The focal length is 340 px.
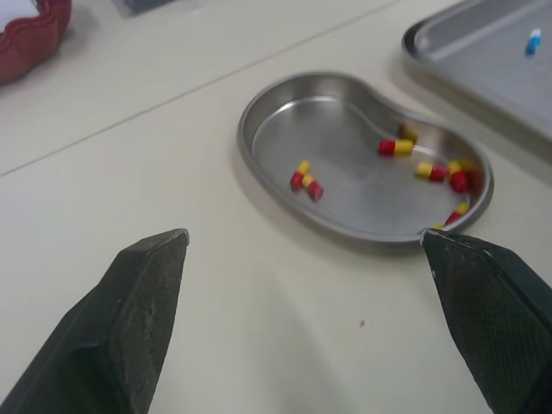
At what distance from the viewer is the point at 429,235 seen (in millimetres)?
101

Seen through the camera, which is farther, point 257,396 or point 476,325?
point 257,396

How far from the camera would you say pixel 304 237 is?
20.3 cm

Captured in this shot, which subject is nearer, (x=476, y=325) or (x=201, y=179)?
(x=476, y=325)

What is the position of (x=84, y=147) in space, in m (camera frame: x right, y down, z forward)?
(-0.168, -0.053, 0.294)

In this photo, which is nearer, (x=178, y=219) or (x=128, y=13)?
(x=178, y=219)

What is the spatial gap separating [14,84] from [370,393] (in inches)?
18.61

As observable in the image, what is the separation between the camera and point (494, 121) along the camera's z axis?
0.783 ft

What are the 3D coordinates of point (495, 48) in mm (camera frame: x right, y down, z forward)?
(187, -137, 290)

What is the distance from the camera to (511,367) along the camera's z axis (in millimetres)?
66

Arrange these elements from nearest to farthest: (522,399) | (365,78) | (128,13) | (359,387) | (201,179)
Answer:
(522,399), (359,387), (201,179), (365,78), (128,13)

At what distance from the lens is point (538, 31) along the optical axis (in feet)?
0.950

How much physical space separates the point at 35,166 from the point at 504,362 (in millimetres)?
343

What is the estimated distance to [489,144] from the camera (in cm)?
22.7

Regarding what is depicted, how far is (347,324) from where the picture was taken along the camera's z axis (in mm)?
171

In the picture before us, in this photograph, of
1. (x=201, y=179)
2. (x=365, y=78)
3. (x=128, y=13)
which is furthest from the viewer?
(x=128, y=13)

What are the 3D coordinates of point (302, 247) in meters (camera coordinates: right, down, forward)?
(0.014, 0.023, 0.199)

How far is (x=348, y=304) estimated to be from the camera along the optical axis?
17.6 centimetres

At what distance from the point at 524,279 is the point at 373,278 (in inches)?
4.67

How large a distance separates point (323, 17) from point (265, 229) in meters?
0.277

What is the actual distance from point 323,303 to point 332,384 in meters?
0.038

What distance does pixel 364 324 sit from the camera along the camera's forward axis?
6.69 inches

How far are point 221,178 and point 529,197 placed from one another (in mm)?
193
